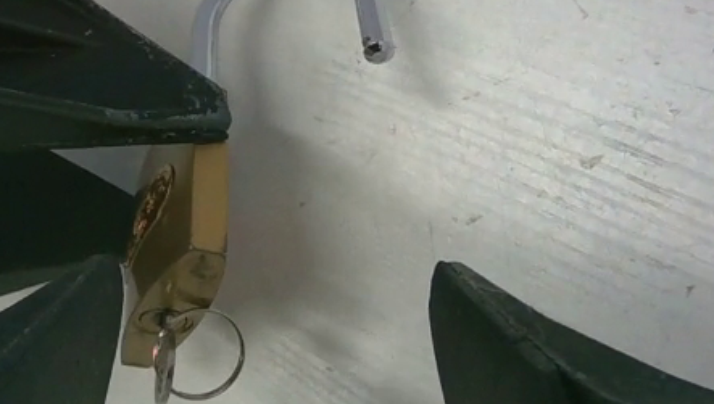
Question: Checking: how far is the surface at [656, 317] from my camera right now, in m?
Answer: It's roughly 0.178 m from the lens.

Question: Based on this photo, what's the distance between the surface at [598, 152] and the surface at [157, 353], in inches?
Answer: 4.9 in

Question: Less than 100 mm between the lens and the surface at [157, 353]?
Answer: Nope.

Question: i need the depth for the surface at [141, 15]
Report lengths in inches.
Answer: The camera is 9.7 in from the surface at [141, 15].

